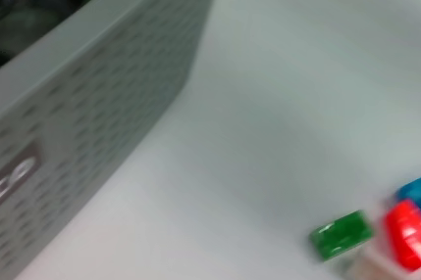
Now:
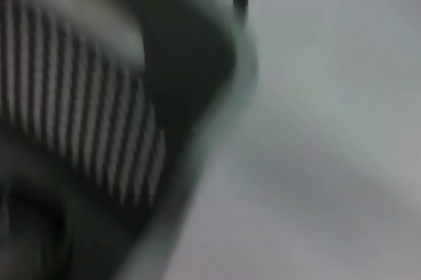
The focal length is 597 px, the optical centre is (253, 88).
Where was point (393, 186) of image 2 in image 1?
out of view
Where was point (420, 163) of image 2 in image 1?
out of view
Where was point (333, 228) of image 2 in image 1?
[380, 47]
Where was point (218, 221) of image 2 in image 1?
[256, 28]
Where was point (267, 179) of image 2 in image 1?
out of view
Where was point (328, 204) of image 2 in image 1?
[377, 24]
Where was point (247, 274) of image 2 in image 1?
[284, 80]
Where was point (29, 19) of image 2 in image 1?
out of view
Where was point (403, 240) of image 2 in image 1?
out of view
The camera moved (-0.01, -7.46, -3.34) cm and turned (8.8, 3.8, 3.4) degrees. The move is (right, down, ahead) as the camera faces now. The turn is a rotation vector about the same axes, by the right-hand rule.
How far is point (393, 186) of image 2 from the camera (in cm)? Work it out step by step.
In image 1: out of view, so can't triangulate
Depth by eye ≈ 49.7 cm
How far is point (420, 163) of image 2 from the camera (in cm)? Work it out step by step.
In image 1: out of view, so can't triangulate
Depth by eye ≈ 52.3 cm
